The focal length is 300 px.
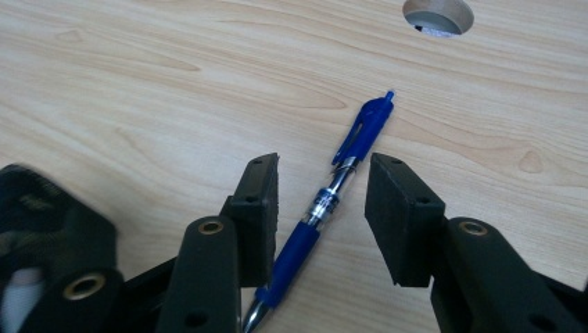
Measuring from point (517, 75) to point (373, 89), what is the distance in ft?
0.307

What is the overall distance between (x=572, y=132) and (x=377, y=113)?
0.370ft

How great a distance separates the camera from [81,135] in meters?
0.175

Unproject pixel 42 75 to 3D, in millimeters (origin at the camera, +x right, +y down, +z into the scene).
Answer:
(-165, -59, 197)

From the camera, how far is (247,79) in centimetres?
19.2

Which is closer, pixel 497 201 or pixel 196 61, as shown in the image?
pixel 497 201

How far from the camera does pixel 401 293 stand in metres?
0.135

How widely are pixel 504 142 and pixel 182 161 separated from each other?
18.1 cm

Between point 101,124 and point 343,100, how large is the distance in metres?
0.145

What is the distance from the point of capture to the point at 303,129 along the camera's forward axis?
0.175 m

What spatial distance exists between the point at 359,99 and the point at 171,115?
0.114 m

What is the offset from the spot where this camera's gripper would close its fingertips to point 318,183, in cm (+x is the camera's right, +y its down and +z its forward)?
(0.4, 0.3, 4.7)

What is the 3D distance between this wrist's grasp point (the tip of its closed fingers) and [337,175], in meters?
0.043

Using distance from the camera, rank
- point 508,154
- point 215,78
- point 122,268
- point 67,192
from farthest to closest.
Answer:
point 215,78 → point 508,154 → point 122,268 → point 67,192

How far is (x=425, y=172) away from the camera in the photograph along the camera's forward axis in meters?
0.161

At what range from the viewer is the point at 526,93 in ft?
0.603

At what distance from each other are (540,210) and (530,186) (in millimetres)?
13

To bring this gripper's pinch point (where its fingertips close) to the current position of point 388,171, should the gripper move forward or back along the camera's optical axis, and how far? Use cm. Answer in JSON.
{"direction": "back", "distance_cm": 2.3}

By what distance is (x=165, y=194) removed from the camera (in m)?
0.158

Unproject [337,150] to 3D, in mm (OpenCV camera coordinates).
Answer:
(25, -9, 168)

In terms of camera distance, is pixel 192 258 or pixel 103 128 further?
pixel 103 128

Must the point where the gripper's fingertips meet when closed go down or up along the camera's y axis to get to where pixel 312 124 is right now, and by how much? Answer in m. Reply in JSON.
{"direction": "up", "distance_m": 0.031}

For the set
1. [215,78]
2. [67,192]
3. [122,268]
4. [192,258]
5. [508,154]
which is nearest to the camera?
[192,258]

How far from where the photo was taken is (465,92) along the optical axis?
185mm

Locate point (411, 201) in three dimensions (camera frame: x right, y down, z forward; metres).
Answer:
(0.029, 0.009, 0.074)

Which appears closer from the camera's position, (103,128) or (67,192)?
(67,192)

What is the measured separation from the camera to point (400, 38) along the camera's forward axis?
20.6 cm
